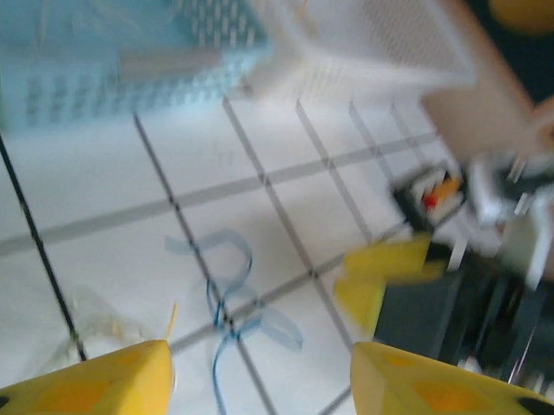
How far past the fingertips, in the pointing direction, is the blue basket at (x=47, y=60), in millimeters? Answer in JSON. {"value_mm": 140}
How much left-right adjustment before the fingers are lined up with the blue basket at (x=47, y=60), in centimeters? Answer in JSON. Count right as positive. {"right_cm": -11.0}
